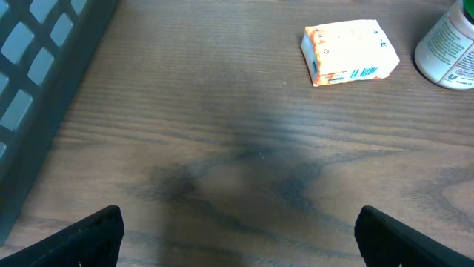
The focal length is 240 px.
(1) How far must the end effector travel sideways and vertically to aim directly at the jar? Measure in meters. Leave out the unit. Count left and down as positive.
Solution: [-0.173, -0.049]
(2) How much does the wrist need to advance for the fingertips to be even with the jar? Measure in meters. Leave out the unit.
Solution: 0.139
